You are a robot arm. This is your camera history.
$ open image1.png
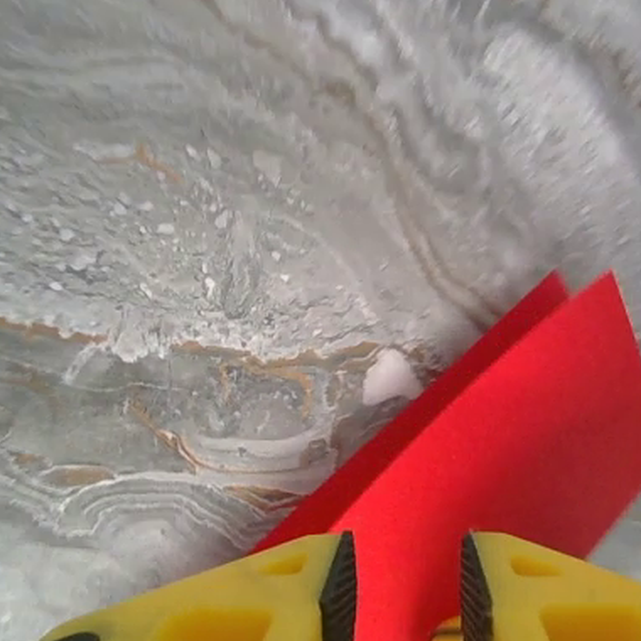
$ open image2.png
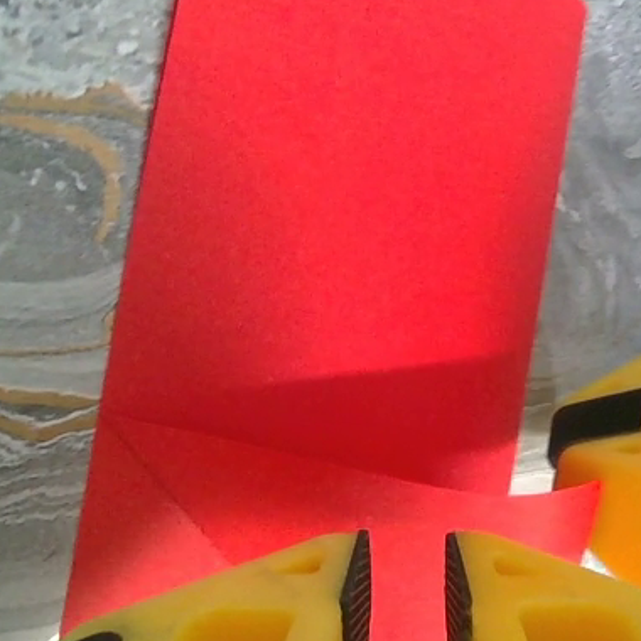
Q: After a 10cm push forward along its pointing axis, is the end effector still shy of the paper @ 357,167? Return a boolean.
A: False
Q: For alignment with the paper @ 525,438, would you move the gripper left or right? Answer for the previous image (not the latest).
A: Right.
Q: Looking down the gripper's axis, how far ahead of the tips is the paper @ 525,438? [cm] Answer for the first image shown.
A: 11.5cm.
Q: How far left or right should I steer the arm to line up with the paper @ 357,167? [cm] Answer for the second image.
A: Left by 0.9cm.
